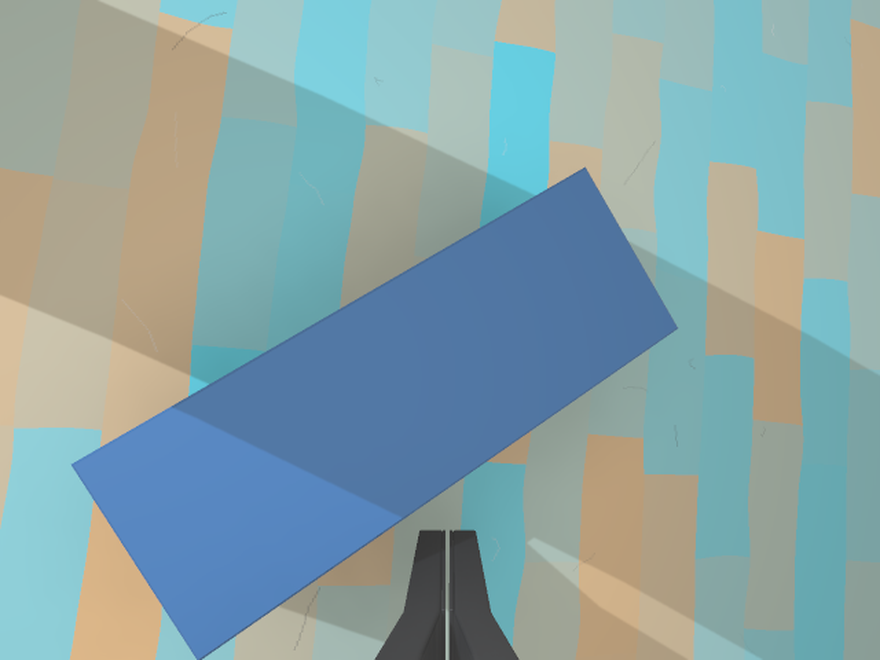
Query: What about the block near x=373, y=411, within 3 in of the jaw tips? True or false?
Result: True.
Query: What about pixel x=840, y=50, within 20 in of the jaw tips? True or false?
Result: True.
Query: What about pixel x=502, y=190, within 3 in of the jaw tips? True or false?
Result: False.
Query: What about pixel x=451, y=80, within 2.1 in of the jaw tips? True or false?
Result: False.
